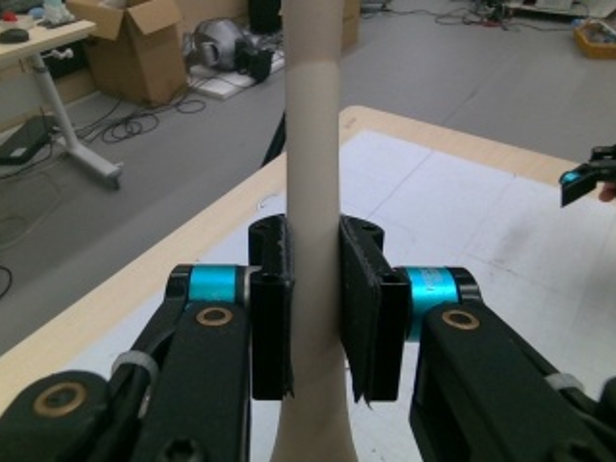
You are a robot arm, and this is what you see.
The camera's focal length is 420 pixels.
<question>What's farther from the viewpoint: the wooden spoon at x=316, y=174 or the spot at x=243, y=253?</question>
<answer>The spot at x=243, y=253</answer>
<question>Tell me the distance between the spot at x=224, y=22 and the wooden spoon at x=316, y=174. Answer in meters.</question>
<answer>Approximately 2.77 m</answer>
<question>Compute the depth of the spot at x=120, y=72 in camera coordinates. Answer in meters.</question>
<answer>Approximately 2.25 m</answer>
